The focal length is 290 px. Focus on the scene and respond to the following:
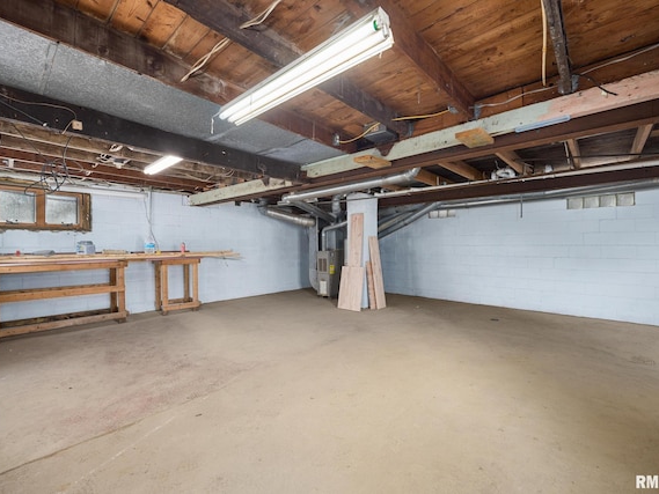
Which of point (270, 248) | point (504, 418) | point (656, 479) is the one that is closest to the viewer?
point (656, 479)

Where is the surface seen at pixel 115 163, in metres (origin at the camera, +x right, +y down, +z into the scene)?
(-2.48, -0.96, 3.28)

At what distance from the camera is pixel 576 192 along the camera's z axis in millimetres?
4427

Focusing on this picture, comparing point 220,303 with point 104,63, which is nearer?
point 104,63

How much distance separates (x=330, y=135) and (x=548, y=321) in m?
4.04

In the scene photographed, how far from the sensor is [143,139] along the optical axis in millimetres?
2319

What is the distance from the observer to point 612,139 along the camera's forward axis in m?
3.05

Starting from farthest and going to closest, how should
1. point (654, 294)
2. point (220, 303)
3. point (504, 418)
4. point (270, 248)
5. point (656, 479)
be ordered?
point (270, 248)
point (220, 303)
point (654, 294)
point (504, 418)
point (656, 479)

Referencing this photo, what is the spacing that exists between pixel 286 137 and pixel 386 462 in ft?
8.25

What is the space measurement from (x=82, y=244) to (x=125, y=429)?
3.34 m

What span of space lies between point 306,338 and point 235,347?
80 cm

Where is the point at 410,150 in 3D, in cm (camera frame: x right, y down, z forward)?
(73, -87, 267)

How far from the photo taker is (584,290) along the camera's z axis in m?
4.50

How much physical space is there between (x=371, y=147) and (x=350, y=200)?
222cm

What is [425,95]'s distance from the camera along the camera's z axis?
2138mm

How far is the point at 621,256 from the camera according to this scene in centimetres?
422

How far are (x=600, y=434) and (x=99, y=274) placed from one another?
5.87 meters

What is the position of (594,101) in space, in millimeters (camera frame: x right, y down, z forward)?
(1638, -905, 1859)

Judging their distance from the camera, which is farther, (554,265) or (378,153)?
(554,265)

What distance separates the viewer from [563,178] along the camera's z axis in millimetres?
4217

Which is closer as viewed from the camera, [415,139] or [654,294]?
[415,139]

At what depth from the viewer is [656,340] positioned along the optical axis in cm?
343

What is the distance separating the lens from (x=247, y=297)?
610 cm
